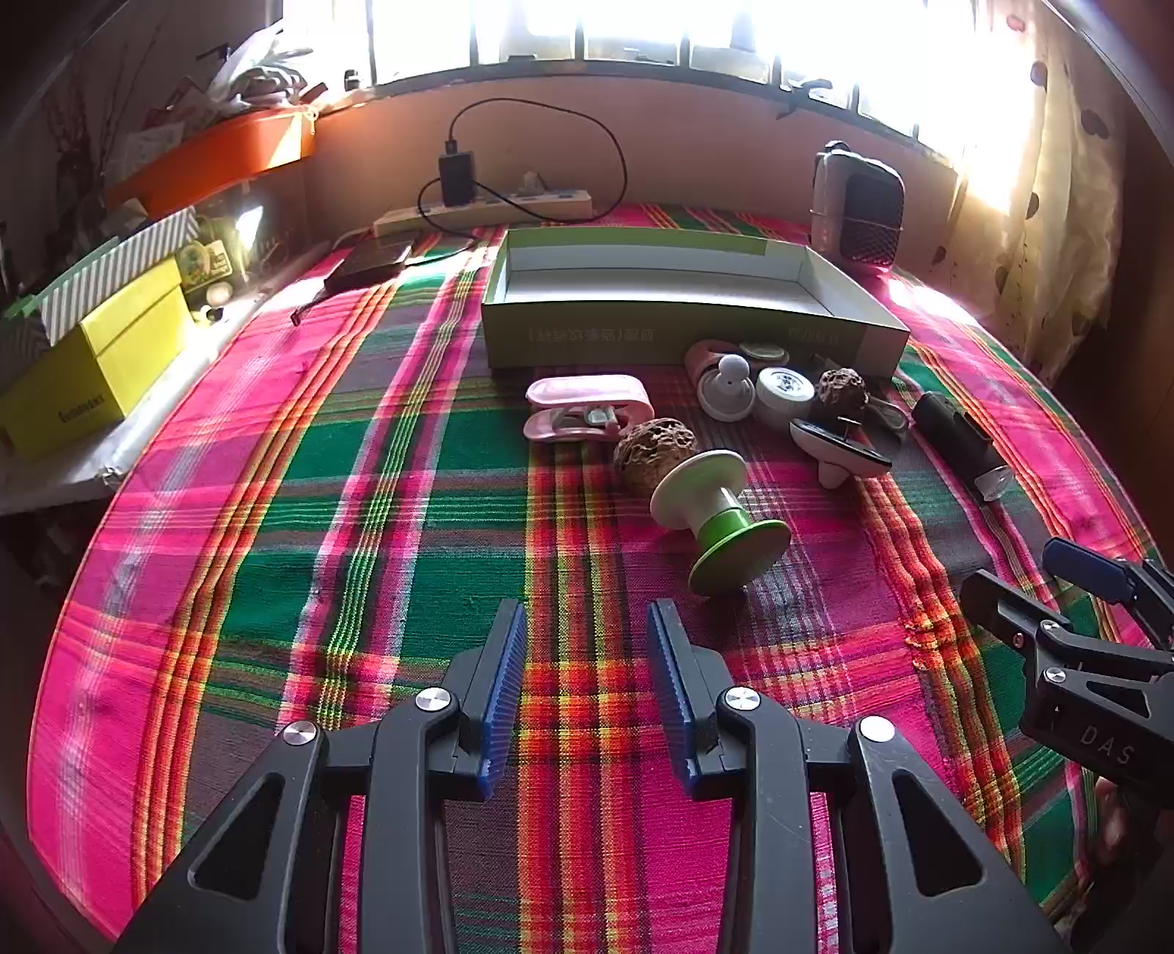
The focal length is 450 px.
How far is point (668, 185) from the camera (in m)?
0.52
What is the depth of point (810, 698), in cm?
10.9
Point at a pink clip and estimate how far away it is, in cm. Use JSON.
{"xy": [585, 405], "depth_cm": 16.3}
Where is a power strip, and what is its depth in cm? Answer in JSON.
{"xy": [572, 203], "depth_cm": 43.0}
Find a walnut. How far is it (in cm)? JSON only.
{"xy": [654, 445], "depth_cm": 15.1}
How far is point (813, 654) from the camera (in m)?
0.12
